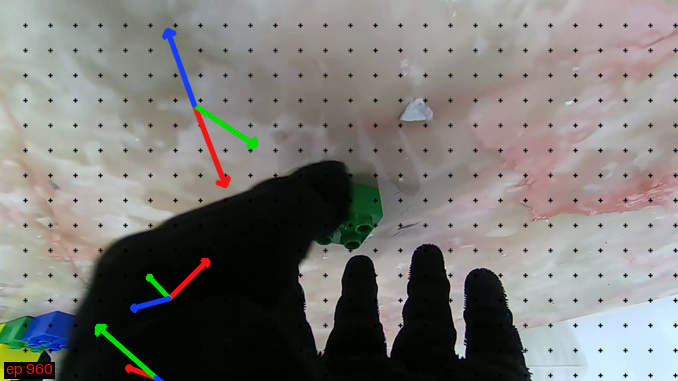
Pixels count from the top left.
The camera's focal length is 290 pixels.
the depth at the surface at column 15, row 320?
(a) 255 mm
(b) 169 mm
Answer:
a
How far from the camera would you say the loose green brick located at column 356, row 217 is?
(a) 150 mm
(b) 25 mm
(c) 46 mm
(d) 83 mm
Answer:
a
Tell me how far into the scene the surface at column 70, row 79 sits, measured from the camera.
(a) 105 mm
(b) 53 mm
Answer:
a
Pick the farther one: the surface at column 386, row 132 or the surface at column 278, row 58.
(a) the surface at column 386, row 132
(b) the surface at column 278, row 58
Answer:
a
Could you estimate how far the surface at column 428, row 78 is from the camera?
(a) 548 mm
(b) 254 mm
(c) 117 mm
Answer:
c
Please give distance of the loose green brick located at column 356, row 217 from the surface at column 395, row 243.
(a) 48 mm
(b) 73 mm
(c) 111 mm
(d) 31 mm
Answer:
b
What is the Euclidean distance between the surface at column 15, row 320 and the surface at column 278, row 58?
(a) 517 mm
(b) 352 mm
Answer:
b
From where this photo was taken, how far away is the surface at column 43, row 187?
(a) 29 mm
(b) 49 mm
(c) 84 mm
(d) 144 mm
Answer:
d
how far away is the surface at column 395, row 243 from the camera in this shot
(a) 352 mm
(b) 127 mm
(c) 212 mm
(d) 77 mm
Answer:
c
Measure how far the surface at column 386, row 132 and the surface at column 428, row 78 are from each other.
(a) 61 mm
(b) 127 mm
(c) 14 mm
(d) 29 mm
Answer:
d
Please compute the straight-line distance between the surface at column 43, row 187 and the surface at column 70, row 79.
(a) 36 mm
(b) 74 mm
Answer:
b
